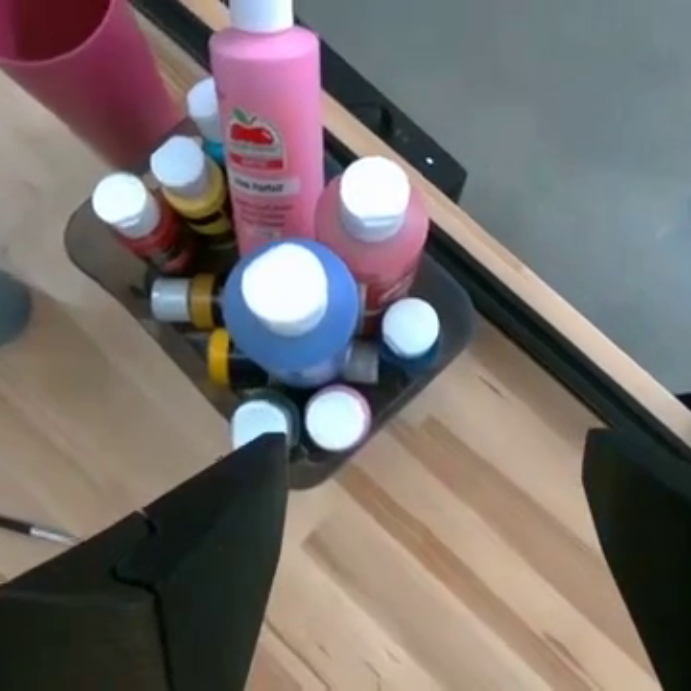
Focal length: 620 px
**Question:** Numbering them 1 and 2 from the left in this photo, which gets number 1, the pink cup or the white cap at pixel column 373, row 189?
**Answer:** The pink cup

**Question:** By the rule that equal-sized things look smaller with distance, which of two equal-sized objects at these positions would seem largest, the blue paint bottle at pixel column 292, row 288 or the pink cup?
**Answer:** The blue paint bottle

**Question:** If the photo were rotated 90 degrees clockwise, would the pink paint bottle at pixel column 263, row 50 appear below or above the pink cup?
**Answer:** Below

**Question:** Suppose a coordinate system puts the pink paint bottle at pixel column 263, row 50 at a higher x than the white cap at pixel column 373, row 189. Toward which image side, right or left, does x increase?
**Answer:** Left

